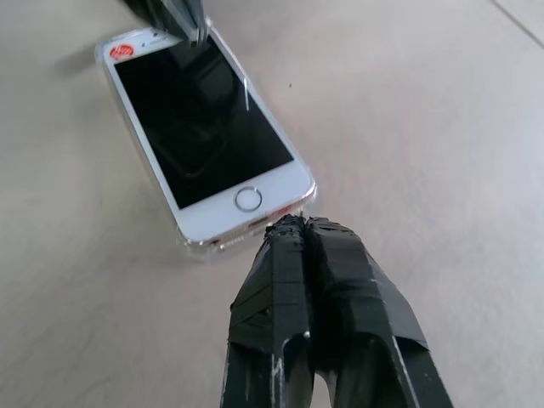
Which is closer to the camera if you compare the point at [155, 195] and the point at [493, 86]?
The point at [155, 195]
Which is closer to the camera if you compare the point at [135, 369] and the point at [73, 66]?
The point at [135, 369]
Which is closer to the camera if you compare the point at [272, 65] and the point at [344, 216]?
The point at [344, 216]
